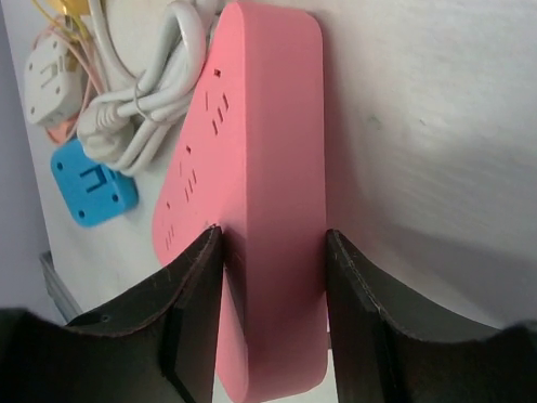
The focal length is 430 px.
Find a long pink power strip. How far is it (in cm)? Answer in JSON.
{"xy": [245, 173], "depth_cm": 12.8}
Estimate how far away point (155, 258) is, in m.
0.327
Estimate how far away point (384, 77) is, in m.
0.140
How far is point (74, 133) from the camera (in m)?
0.323
